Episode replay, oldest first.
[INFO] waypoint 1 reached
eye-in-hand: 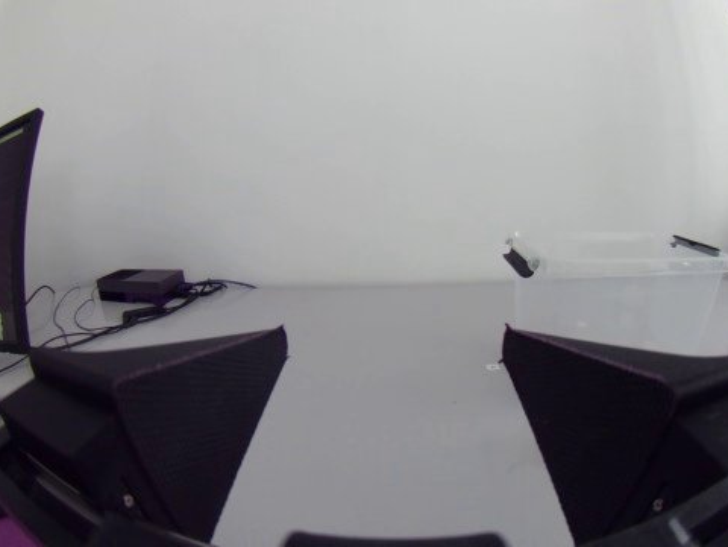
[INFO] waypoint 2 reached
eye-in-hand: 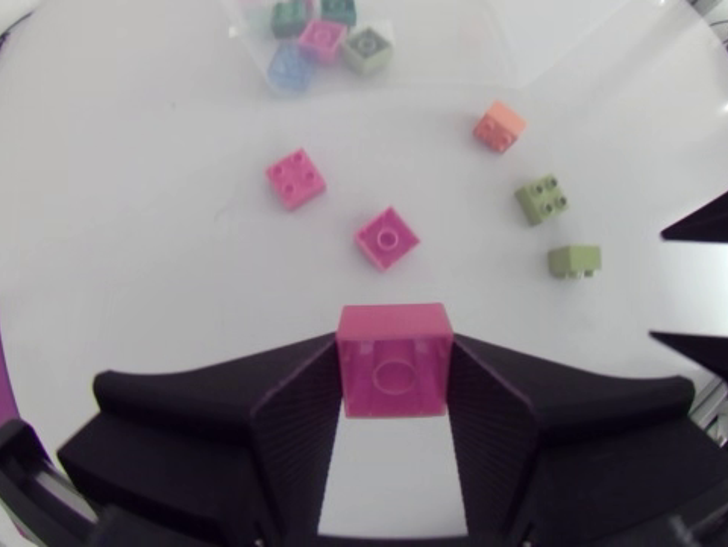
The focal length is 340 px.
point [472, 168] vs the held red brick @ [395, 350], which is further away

point [472, 168]

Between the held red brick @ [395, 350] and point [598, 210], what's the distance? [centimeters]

26.0 centimeters

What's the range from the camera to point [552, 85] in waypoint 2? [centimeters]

25.8 centimeters

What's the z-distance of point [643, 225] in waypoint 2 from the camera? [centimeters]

24.7 centimeters

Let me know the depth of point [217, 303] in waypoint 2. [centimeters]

23.2 centimeters

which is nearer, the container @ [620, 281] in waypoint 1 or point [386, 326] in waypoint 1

the container @ [620, 281] in waypoint 1

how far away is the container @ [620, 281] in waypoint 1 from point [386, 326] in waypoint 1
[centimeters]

39.8 centimeters

